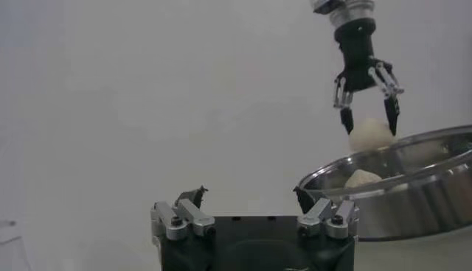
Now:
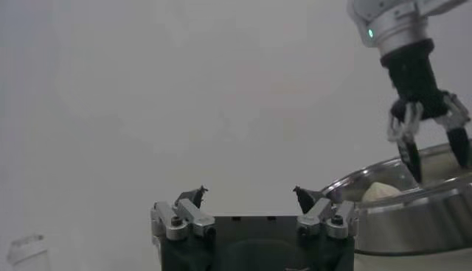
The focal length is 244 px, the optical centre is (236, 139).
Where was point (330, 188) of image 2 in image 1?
[314, 175]
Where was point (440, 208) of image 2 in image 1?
[419, 193]
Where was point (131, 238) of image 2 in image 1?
[111, 225]
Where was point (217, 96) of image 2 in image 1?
[202, 81]
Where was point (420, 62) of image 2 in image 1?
moved
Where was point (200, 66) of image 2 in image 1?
[184, 48]
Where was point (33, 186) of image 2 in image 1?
[3, 172]
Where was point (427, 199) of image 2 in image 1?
[407, 185]
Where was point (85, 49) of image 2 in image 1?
[59, 26]
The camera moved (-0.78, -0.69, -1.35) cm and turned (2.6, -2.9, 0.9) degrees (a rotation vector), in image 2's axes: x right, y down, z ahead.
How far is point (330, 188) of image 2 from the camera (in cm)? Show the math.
In image 1: (314, 175)
Lens distortion: small
With the camera's turn undone = (314, 175) rotated by (-2.6, 2.9, -0.9) degrees = (329, 186)
Parallax in y = 186 - 188 = -2 px, too small to triangulate
Depth by eye ~ 51.0 cm
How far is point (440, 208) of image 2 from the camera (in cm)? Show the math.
In image 1: (419, 193)
Lens distortion: small
With the camera's turn undone = (419, 193) rotated by (-2.6, 2.9, -0.9) degrees = (442, 204)
Parallax in y = 204 - 208 = -4 px, too small to triangulate
Depth by eye ~ 27.3 cm
